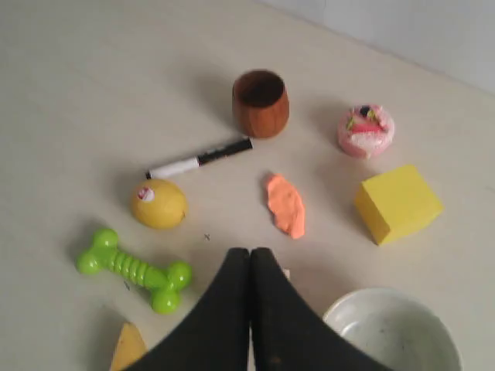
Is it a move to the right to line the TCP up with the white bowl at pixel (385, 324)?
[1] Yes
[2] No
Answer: [1] Yes
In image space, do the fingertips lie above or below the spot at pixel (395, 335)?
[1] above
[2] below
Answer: [1] above
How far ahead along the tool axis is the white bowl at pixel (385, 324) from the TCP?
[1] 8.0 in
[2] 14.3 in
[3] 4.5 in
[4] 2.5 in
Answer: [1] 8.0 in
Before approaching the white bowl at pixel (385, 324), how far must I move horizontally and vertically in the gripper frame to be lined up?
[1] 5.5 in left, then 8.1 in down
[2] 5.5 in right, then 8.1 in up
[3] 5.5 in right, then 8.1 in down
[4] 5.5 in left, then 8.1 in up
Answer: [3] 5.5 in right, then 8.1 in down
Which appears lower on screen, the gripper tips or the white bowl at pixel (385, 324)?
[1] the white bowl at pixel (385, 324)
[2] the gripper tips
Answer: [1] the white bowl at pixel (385, 324)
